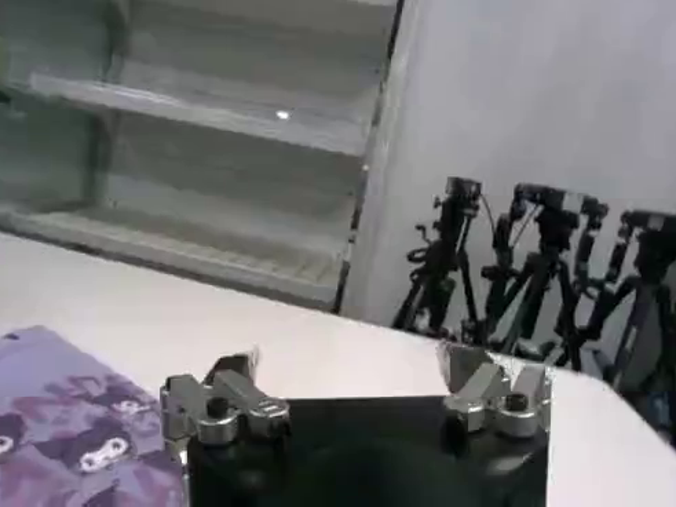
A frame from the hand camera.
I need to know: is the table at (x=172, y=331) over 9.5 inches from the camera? Yep
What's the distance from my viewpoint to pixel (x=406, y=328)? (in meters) 1.175 meters
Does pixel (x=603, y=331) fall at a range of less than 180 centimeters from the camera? Yep
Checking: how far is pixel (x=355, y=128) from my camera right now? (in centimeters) 144.2 centimeters
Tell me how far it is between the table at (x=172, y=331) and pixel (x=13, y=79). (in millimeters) 1021 millimeters
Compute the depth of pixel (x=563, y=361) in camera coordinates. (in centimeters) 129.1 centimeters
